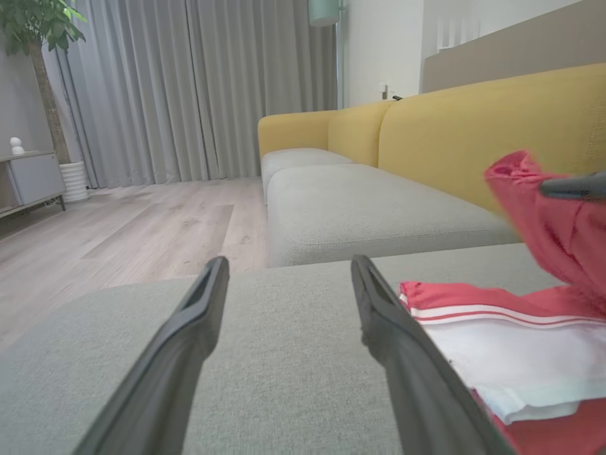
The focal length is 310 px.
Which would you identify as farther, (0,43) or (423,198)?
(0,43)

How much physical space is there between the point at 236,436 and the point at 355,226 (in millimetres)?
546

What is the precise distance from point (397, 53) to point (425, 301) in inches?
87.53

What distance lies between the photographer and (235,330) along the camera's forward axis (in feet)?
1.011

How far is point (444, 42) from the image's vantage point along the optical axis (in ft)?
5.760

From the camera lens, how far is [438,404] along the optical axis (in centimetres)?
5.7

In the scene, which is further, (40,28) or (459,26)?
(40,28)

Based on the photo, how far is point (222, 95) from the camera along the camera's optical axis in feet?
11.344

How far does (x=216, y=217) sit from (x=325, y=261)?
1611 mm

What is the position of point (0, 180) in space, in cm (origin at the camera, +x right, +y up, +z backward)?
(-208.8, 33.0, -196.8)

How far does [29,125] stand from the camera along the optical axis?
2.595 metres

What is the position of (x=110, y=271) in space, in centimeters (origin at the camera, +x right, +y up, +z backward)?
(-87.6, -19.9, -134.2)

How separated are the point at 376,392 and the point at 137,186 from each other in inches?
151.35

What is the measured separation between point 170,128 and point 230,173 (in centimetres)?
83.5

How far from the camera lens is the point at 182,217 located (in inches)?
85.08

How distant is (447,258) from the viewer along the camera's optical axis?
0.460 meters

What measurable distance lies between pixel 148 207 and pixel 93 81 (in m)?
1.887

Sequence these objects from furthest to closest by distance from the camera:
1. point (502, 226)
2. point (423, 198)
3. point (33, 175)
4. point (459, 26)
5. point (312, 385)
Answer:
point (33, 175) > point (459, 26) > point (423, 198) > point (502, 226) > point (312, 385)

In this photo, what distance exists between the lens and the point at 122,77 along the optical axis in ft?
10.686

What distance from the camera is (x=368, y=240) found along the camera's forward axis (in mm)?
667

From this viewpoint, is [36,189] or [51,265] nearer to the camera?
[51,265]

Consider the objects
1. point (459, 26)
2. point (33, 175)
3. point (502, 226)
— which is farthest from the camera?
point (33, 175)

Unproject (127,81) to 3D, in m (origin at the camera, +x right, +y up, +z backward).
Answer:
(-1.907, 1.590, -3.277)
